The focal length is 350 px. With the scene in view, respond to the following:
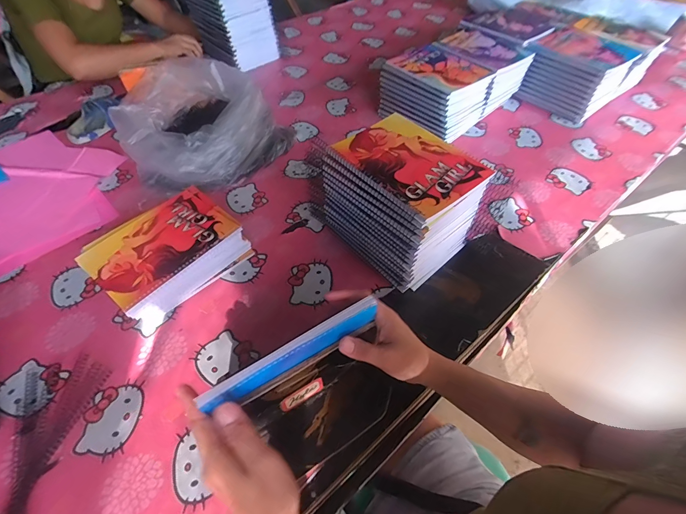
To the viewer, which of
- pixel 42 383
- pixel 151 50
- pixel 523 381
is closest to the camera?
pixel 42 383

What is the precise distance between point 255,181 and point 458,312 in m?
0.48

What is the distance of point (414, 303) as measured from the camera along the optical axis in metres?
0.55

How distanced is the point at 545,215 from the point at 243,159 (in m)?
0.61

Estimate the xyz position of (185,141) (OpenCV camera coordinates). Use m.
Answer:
(-0.277, -0.203, 0.608)

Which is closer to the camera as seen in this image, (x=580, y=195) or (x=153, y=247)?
(x=153, y=247)

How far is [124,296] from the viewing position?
481 mm

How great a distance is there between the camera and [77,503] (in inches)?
15.39

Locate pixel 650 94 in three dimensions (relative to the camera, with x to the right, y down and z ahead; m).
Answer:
(0.925, -0.490, 1.039)

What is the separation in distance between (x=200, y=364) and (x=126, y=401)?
0.10 meters

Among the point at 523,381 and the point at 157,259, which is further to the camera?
the point at 523,381

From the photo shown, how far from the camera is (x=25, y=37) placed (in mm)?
974

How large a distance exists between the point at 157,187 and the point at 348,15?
3.538 ft

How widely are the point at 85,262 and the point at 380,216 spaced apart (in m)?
0.45

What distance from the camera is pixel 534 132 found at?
0.86 m

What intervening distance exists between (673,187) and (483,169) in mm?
1923

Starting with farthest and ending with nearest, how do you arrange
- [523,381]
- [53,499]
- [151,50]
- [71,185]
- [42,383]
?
[523,381] > [151,50] > [71,185] > [42,383] > [53,499]

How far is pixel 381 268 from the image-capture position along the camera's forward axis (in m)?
0.57

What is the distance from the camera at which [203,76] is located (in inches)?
27.43

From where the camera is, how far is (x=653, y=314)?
137.6 centimetres

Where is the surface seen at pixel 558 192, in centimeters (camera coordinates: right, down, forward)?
(45.1, -13.5, 72.4)

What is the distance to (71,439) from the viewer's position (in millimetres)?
432

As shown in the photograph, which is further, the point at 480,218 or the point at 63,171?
the point at 63,171
